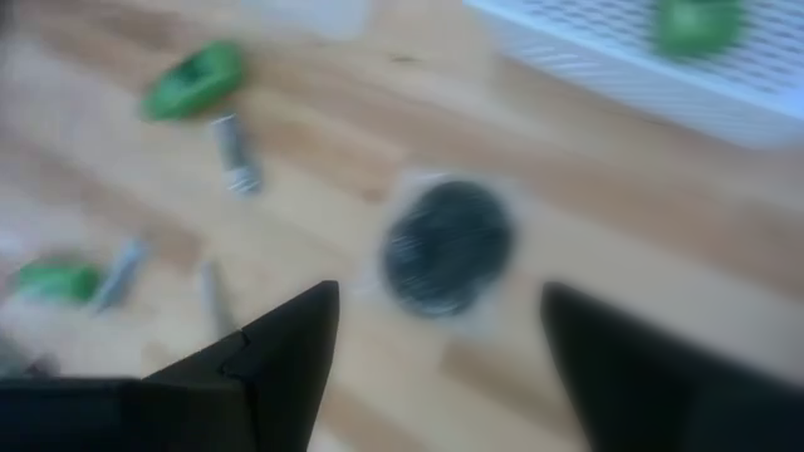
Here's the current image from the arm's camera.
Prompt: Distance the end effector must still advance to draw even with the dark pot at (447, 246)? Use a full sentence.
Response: The approach-axis offset between the TCP and the dark pot at (447, 246) is 15.8 cm.

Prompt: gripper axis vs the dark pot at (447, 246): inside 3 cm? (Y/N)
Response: N

